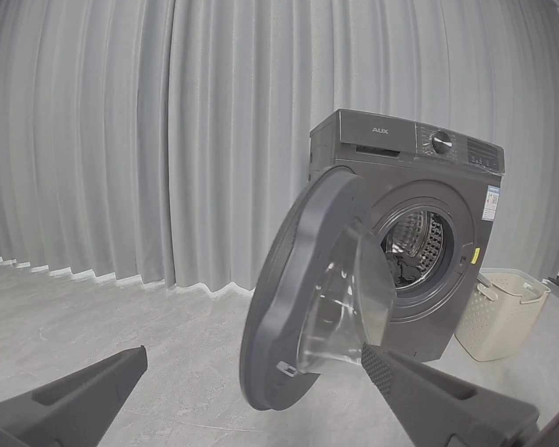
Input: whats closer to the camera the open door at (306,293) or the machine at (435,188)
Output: the open door
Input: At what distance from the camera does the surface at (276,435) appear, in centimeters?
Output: 49.1 centimeters
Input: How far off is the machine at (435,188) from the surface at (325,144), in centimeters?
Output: 34.2 centimeters
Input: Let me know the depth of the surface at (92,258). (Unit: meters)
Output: 1.076 meters
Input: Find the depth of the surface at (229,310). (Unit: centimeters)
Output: 106.3 centimeters
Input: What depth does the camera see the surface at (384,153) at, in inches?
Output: 22.2 inches
